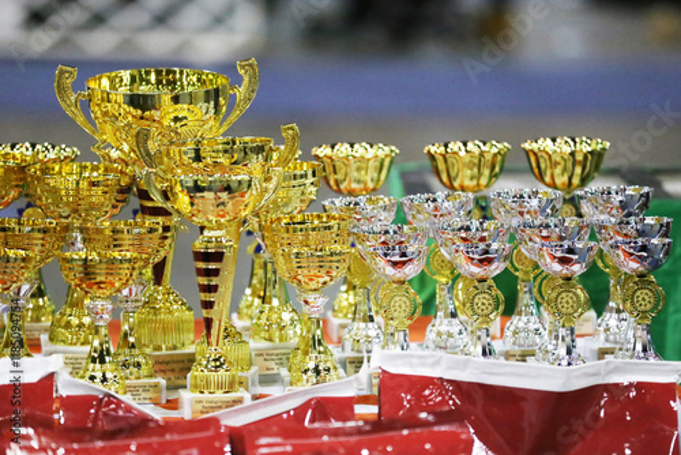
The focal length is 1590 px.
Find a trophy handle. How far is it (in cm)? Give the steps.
Position in the image: (74, 100)
Endpoints: (57, 68), (97, 146)
Size in pixels = √((97 - 57)² + (146 - 68)²) = 88 px
Real size ≈ 11.7 cm
Depth = focal length · real size / size in pixels = 1590 · 11.7 / 88 = 211.4 cm
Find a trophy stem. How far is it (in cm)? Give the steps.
Position in the image: (217, 311)
Endpoints: (217, 393), (218, 229)
Size in pixels = √((218 - 217)² + (393 - 229)²) = 164 px
Real size ≈ 19.6 cm
Depth = focal length · real size / size in pixels = 1590 · 19.6 / 164 = 190.0 cm
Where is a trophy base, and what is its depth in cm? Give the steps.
Position in the image: (209, 402)
Endpoints: (180, 406), (249, 398)
Size in pixels = √((249 - 180)² + (406 - 398)²) = 69 px
Real size ≈ 8.3 cm
Depth = focal length · real size / size in pixels = 1590 · 8.3 / 69 = 191.3 cm
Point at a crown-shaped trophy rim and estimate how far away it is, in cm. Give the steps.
Position in the image: (157, 71)
Endpoints: (86, 82), (229, 79)
Size in pixels = √((229 - 86)² + (82 - 79)²) = 143 px
Real size ≈ 19.9 cm
Depth = focal length · real size / size in pixels = 1590 · 19.9 / 143 = 221.3 cm
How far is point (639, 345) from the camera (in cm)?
199.2
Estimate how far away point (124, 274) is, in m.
1.87
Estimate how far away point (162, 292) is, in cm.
210.1
